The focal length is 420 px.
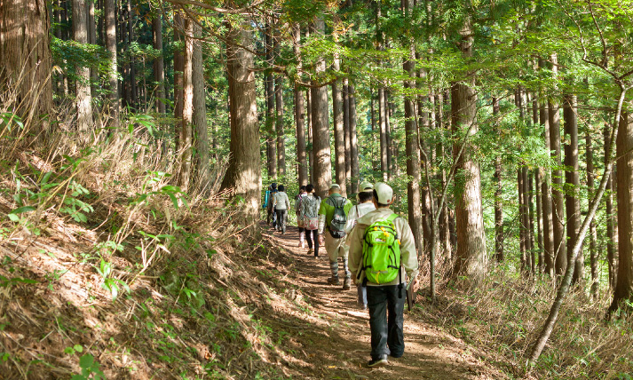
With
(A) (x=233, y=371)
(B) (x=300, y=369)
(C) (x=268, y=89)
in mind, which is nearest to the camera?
(A) (x=233, y=371)

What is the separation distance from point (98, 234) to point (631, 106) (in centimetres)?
874

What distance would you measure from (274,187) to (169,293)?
11.5 metres

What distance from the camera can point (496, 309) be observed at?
6.69 metres

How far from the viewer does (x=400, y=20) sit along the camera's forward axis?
896 cm

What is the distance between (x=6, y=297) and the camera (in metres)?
2.51

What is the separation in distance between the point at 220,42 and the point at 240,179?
8.39 ft

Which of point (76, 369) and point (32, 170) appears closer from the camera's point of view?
point (76, 369)

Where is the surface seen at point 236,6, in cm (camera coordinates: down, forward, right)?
(-257, 590, -112)

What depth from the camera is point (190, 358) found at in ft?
11.1

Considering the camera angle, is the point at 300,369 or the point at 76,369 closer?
the point at 76,369

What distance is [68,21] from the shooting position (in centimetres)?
2867

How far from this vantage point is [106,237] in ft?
13.1

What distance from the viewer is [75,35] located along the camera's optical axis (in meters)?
14.4

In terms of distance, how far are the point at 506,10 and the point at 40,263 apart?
8.26 m

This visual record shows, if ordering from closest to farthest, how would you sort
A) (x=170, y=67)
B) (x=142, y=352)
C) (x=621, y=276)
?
(x=142, y=352), (x=621, y=276), (x=170, y=67)

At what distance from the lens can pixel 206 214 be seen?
19.0 ft

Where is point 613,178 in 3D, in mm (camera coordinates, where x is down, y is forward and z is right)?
(-528, 18531, 13091)

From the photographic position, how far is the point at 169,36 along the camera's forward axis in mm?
22500

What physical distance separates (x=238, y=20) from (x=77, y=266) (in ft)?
19.6

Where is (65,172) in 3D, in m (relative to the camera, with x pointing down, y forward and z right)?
(-0.17, 4.20, -2.51)

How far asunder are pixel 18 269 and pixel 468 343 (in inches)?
203

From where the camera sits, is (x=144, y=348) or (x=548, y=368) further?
(x=548, y=368)
